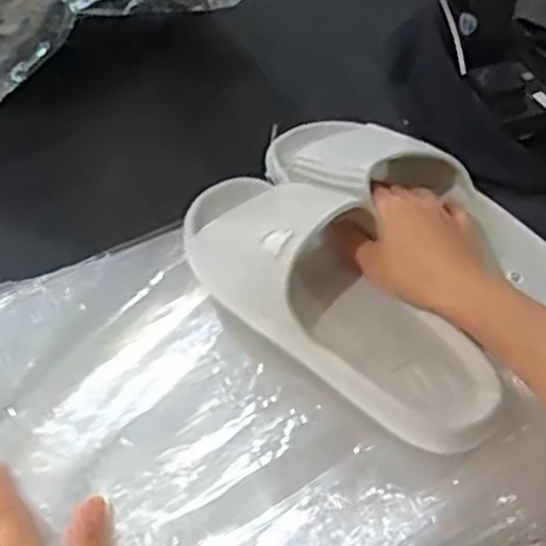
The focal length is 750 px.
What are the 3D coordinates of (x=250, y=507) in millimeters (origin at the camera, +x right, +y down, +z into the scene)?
(-13, 138, 436)

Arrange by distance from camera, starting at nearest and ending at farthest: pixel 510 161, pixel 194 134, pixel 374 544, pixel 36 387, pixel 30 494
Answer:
pixel 374 544
pixel 30 494
pixel 36 387
pixel 510 161
pixel 194 134

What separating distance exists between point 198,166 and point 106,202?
0.086 metres

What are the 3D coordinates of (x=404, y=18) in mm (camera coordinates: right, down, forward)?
(134, -257, 759)

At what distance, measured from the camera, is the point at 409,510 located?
0.412 meters

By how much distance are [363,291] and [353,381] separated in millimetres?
75

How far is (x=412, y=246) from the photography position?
49.0 cm

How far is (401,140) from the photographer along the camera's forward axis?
589 millimetres

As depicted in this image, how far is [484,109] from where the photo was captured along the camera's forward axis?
2.116 feet

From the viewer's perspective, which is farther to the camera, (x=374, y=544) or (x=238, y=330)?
(x=238, y=330)

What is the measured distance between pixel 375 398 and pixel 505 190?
0.879 feet

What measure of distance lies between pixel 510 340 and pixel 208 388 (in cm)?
19.5

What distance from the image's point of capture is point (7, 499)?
45.0 centimetres

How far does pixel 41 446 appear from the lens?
0.478 metres

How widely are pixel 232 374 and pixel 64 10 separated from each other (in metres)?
0.354

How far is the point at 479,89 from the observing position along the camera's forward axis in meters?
0.649

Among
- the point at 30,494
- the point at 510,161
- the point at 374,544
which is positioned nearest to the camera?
the point at 374,544

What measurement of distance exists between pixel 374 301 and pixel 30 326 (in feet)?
0.756

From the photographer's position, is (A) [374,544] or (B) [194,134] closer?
(A) [374,544]

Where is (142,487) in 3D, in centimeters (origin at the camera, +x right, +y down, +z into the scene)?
(-7.7, 12.8, 45.0)

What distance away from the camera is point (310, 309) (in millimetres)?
496

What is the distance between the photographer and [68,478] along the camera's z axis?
46.1 cm
